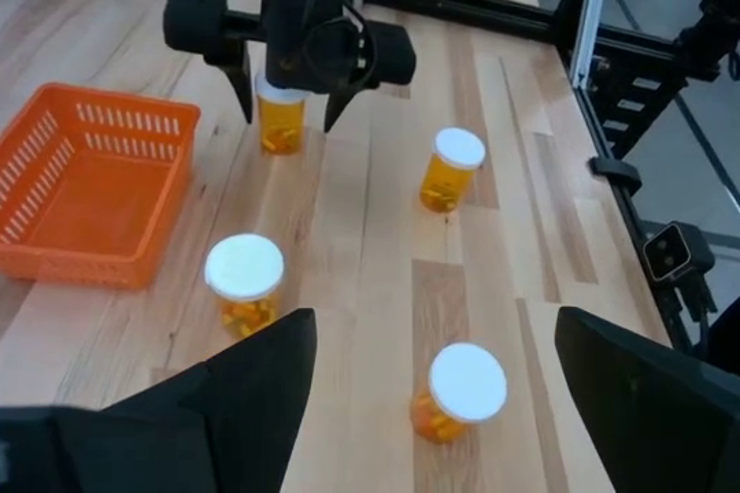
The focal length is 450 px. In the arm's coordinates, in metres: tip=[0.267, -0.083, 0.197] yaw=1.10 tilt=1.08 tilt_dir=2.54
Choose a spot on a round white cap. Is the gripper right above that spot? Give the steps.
Round white cap: at (459, 148)
Going straight down, the gripper lands: below the image
Gap right in the image ≈ 0.069 m
Gap up in the image ≈ 0.252 m
Image right, in the arm's axes = (cos(yaw), sin(yaw)) = (cos(1.10), sin(1.10)) = (0.454, 0.891)
Image up, in the arm's axes = (-sin(yaw), cos(yaw)) = (-0.891, 0.454)
Move = gap right · image right + gap up · image up = 0.069 · (0.454, 0.891) + 0.252 · (-0.891, 0.454) = (-0.193, 0.176) m
Goal = tip + move = (0.267, -0.083) + (-0.193, 0.176) = (0.074, 0.093) m
Distance to move = √((-0.193)² + 0.176²) = 0.261 m
Lined up (within 0.02 m)? 0.261 ≥ 0.02, so no
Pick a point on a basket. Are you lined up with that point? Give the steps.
Basket: at (73, 189)
Going straight down, the gripper lands: below the image
Gap right in the image ≈ -0.225 m
Gap up in the image ≈ 0.201 m
Image right, in the arm's axes = (cos(yaw), sin(yaw)) = (cos(1.10), sin(1.10)) = (0.454, 0.891)
Image up, in the arm's axes = (-sin(yaw), cos(yaw)) = (-0.891, 0.454)
Move = gap right · image right + gap up · image up = -0.225 · (0.454, 0.891) + 0.201 · (-0.891, 0.454) = (-0.281, -0.109) m
Goal = tip + move = (0.267, -0.083) + (-0.281, -0.109) = (-0.014, -0.192) m
Distance to move = √((-0.281)² + (-0.109)²) = 0.301 m
Lined up (within 0.02 m)? 0.301 ≥ 0.02, so no
